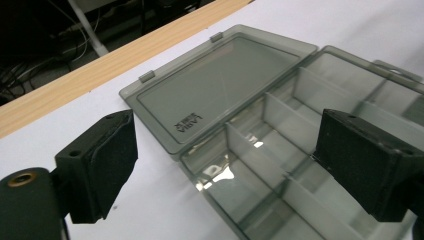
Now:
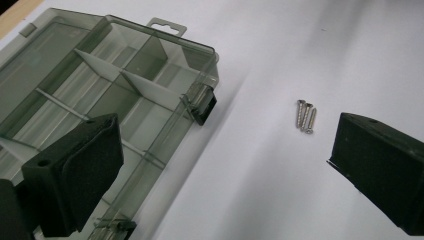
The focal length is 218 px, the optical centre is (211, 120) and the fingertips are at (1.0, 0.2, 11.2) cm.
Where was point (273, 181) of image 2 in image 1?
out of view
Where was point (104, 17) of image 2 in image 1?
[319, 47]
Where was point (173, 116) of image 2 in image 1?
out of view
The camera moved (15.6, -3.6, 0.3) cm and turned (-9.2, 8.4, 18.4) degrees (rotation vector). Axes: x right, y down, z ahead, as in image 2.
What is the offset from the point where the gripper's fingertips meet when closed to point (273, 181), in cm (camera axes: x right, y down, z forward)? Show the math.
Match in image 1: out of view, so can't triangulate
Estimated depth ≈ 16.6 cm
Right of the camera = (x - centre x) * depth / focal length = (273 - 211) * 16.6 / 218 = 4.7 cm
Down from the camera = (y - centre y) * depth / focal length = (181 - 120) * 16.6 / 218 = 4.6 cm
From the fingertips = (right, down, depth) - fingertips = (4.7, 4.6, 16.6) - (1.0, 0.2, 11.2) = (3.7, 4.4, 5.4) cm
Between the fingers? no
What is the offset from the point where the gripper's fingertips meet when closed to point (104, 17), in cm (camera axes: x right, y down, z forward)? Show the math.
Match in image 1: (319, 47)
Lens distortion: small
With the camera's turn undone = (319, 47) rotated by (9.2, -8.4, -18.4) degrees = (255, -16)
Shift in x = 255 - 104 = 151 px
Pixels from centre = 255 - 211 = 44 px
Depth = (focal length * move right - pixels from centre * move ahead) / shift = (218 * 15.6 - 44 * 0.3) / 151 = (3400.8 - 13.2) / 151 = 3387.6 / 151 = 22.4 cm
Right of the camera ≈ -11.2 cm
Down from the camera ≈ -10.7 cm
From the fingertips = (right, down, depth) - fingertips = (-11.2, -10.7, 22.4) - (1.0, 0.2, 11.2) = (-12.2, -10.9, 11.2) cm
Between the fingers? no
